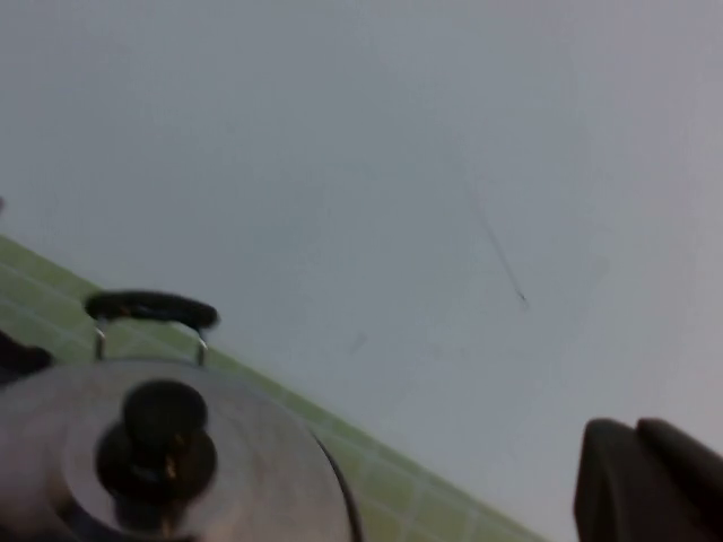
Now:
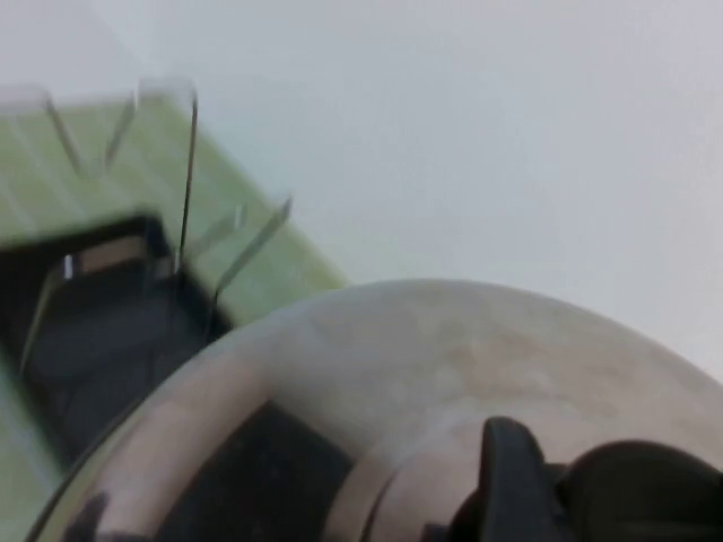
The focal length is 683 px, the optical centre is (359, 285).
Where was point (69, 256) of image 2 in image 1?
out of view
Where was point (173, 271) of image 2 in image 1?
out of view
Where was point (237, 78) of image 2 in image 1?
out of view
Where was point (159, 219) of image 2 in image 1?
out of view
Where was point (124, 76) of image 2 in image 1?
out of view
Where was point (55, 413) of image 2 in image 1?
out of view
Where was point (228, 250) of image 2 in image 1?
out of view
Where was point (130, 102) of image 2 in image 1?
out of view
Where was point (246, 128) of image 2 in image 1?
out of view
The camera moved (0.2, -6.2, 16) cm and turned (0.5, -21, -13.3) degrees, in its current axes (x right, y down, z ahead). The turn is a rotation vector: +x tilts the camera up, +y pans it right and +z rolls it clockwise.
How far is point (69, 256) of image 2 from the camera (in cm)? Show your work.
Same point in image 1: out of view, so can't triangulate
Depth by eye: about 54.2 cm
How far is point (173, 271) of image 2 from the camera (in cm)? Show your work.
Same point in image 1: out of view, so can't triangulate
Depth by eye: about 56.4 cm
